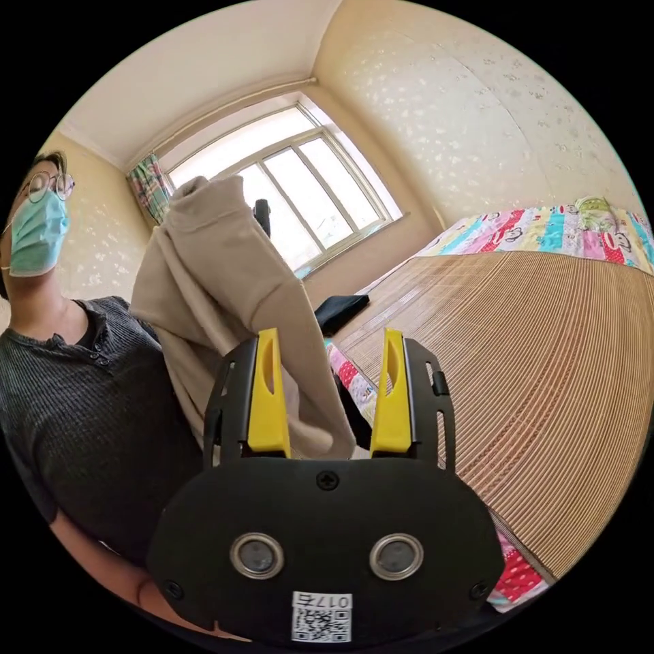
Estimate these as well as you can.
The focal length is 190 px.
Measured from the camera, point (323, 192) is 165.4 cm away.
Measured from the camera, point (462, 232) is 106.7 cm away.
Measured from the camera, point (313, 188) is 162.7 cm away.
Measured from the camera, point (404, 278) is 105.3 cm away.
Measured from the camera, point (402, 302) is 83.7 cm away.
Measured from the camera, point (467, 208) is 118.5 cm away.
